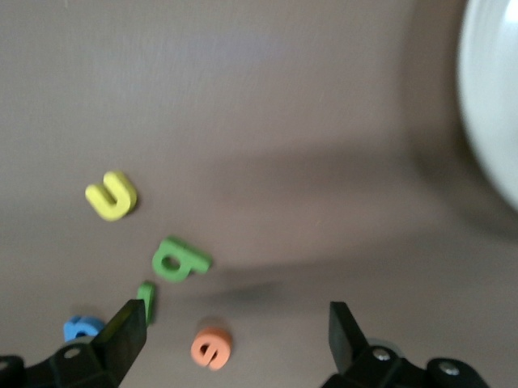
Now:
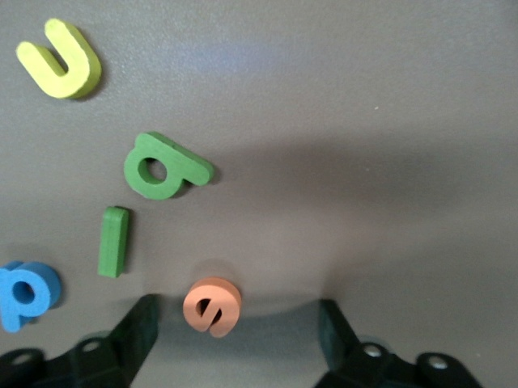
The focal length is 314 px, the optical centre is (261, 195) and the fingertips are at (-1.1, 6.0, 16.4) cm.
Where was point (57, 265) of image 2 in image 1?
[103, 319]
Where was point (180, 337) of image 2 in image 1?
[189, 370]
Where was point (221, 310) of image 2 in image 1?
[217, 350]
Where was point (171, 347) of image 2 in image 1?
[182, 378]
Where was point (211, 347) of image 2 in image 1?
[210, 377]
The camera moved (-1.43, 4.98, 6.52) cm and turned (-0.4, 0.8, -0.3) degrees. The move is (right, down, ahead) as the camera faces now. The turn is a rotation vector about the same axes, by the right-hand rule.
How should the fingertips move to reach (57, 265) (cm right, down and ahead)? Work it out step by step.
Same point in image 1: (103, 319)
Lens distortion: small
Corrected for the turn = (103, 319) rotated by (0.4, -0.8, 0.3) degrees = (97, 317)
Parallax in y = 317 - 265 = 52 px
Pixels from centre = 317 - 195 = 122 px
Depth = (focal length × move down - pixels from centre × move ahead) / parallax = (314 × 4.98 - 122 × 6.52) / 52 = (1563.72 - 795.44) / 52 = 768.28 / 52 = 14.8 cm
Right of the camera ≈ -9.8 cm
Down from the camera ≈ 3.3 cm
Offset = (right, down, depth) - fingertips = (-9.8, 3.3, 14.8) - (-1.1, 6.0, 16.4) = (-8.7, -2.7, -1.6) cm
Is that point where the fingertips would close? no
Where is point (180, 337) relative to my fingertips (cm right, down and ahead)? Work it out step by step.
Same point in image 1: (189, 370)
Lens distortion: small
Corrected for the turn = (189, 370) rotated by (0.4, -0.8, 0.3) degrees = (184, 367)
Parallax in y = 367 - 337 = 30 px
Pixels from centre = 367 - 195 = 172 px
Depth = (focal length × move down - pixels from centre × move ahead) / parallax = (314 × 4.98 - 172 × 6.52) / 30 = (1563.72 - 1121.44) / 30 = 442.28 / 30 = 14.7 cm
Right of the camera = (x - centre x) × depth / focal length = (180 - 261) × 14.7 / 314 = -3.8 cm
Down from the camera = (y - centre y) × depth / focal length = (337 - 195) × 14.7 / 314 = 6.6 cm
Offset = (right, down, depth) - fingertips = (-3.8, 6.6, 14.7) - (-1.1, 6.0, 16.4) = (-2.7, 0.6, -1.7) cm
Is that point where the fingertips would close? maybe
